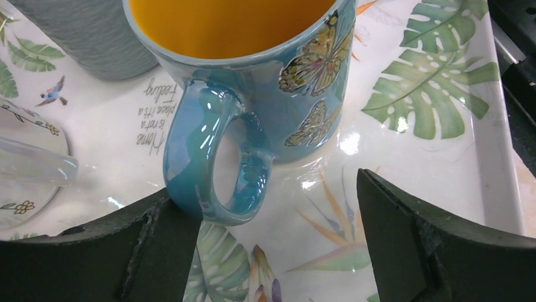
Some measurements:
<question>how far is the blue mug off the gripper centerline, left or right?</question>
<answer>left 0.2 cm</answer>
<question>Could you say whether the grey cup or the leaf-print tray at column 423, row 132 is closer to the end effector tips?
Options: the grey cup | the leaf-print tray</question>
<answer>the leaf-print tray</answer>
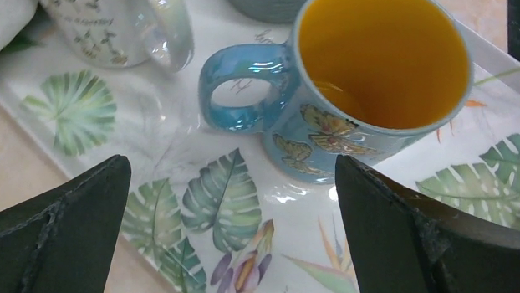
<question>how far is the leaf-print tray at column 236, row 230 off the gripper centerline, left or right?</question>
<answer>right 0.4 cm</answer>
